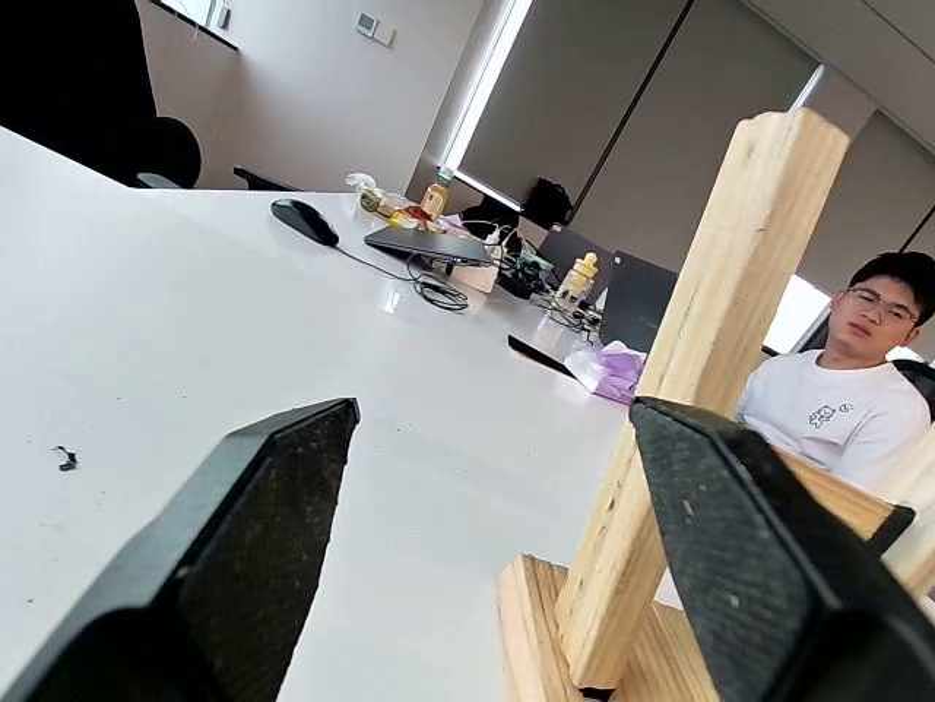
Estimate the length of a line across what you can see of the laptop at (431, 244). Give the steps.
True size ≈ 24.0 cm
Opposite edges: (367, 235), (487, 253)
Apparent size = √((487 − 367)² + (253 − 235)²) = 121 px
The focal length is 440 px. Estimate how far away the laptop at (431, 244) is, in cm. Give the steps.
Distance from the camera = focal length × true size / apparent size = 440 × 24.0 / 121 = 87.3 cm
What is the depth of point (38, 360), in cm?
21.2
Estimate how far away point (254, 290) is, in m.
0.398
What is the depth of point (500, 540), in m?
0.267
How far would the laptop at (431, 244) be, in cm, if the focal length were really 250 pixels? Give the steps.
Distance from the camera = focal length × true size / apparent size = 250 × 24.0 / 121 = 49.6 cm
